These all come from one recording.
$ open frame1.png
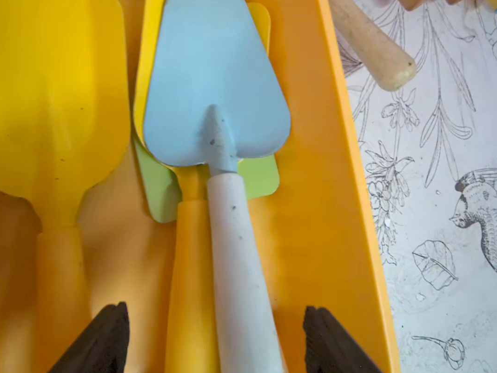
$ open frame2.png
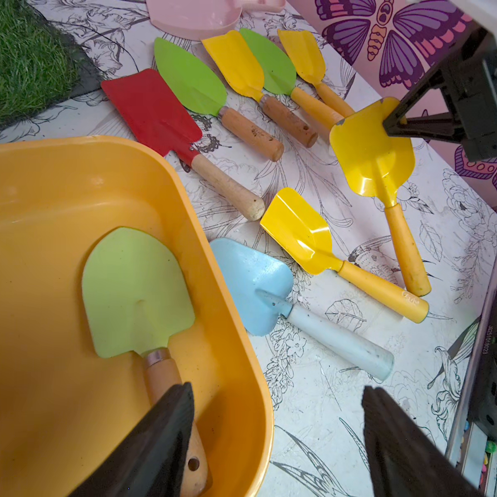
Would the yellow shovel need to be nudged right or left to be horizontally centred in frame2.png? Left
